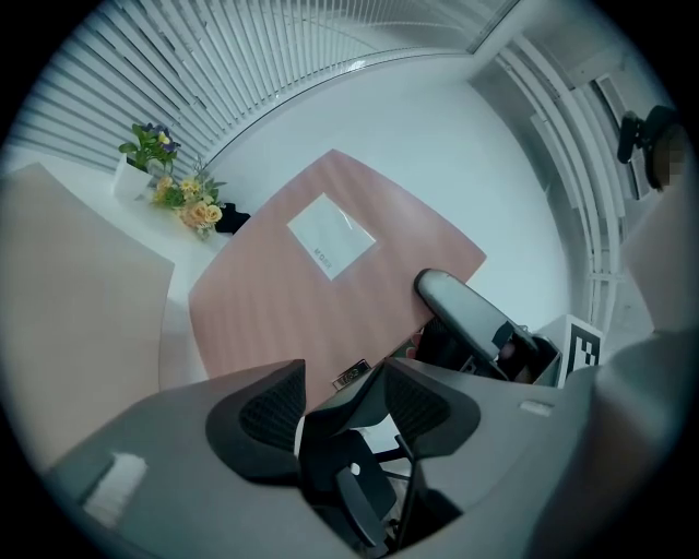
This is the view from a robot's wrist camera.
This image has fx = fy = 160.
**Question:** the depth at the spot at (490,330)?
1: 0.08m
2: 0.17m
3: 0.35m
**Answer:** 1

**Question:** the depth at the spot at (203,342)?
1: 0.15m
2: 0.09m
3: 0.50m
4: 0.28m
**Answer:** 1

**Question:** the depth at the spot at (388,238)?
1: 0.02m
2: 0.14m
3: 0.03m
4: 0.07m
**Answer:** 2

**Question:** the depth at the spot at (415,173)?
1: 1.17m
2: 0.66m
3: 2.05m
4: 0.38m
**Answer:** 2

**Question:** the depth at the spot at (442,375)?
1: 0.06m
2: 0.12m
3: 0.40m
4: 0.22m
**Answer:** 1

